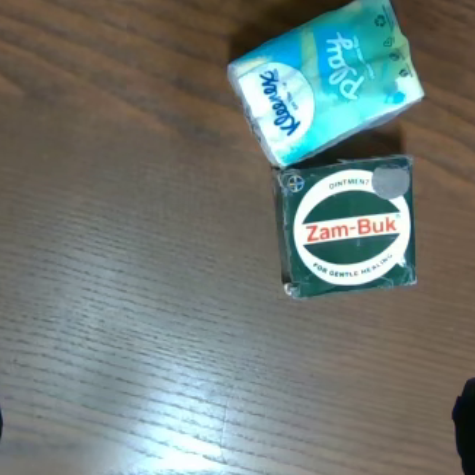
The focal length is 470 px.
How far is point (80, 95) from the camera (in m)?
0.230
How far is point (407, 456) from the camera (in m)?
0.275
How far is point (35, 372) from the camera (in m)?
0.256
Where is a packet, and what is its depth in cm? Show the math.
Pixel: (325, 80)
Edge pixels: (247, 118), (407, 43)
Apparent span = √((407 − 247)² + (118 − 43)²) = 177 px
True span ≈ 7.6 cm
Distance = focal length × true span ÷ apparent span = 470 × 7.6 ÷ 177 = 20.2 cm
